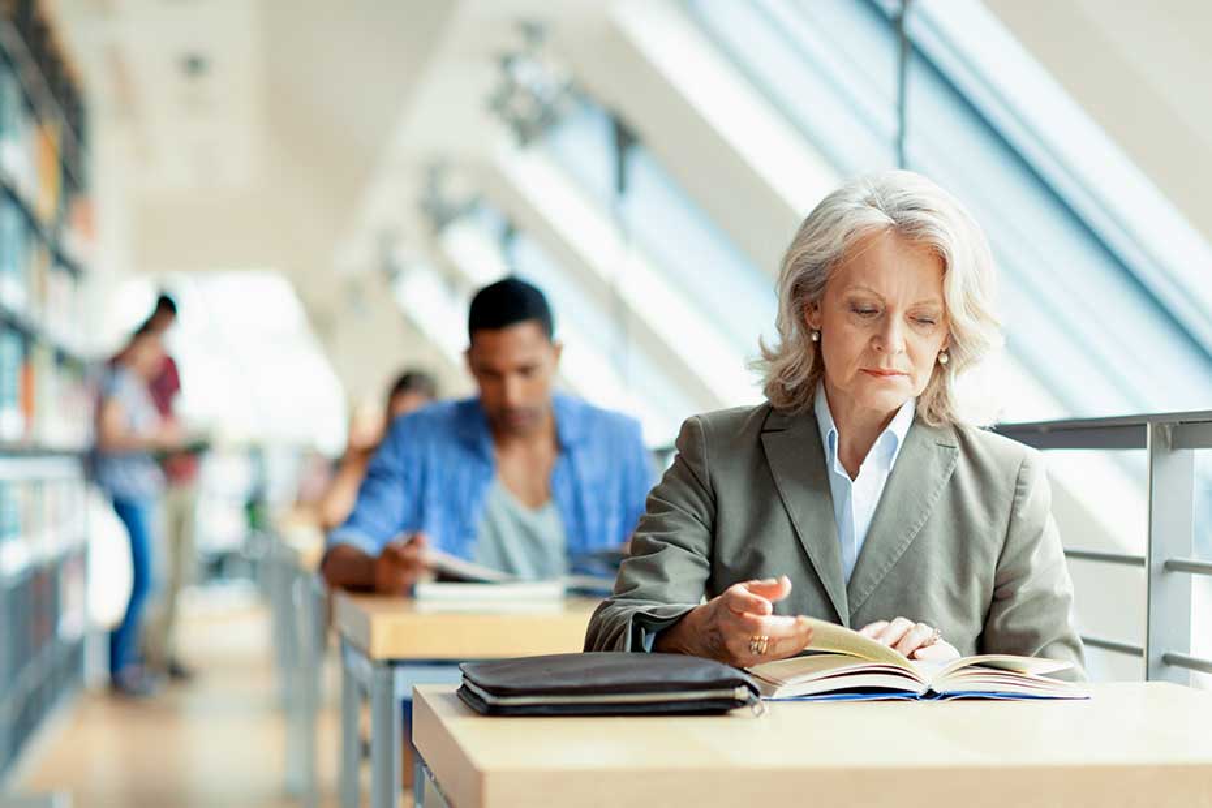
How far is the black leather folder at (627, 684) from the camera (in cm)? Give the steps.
Endpoints: (458, 688), (755, 684)
True size ≈ 30.3 cm
Size in the image = √((755 - 458)² + (688 - 684)²) = 297 px
Focal length ≈ 2820 px
Depth = focal length · true size / size in the image = 2820 · 30.3 / 297 = 287.7 cm
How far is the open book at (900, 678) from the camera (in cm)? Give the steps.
Endpoints: (747, 669), (1074, 667)
True size ≈ 35.2 cm
Size in the image = √((1074 - 747)² + (669 - 667)²) = 327 px
Depth = focal length · true size / size in the image = 2820 · 35.2 / 327 = 303.6 cm
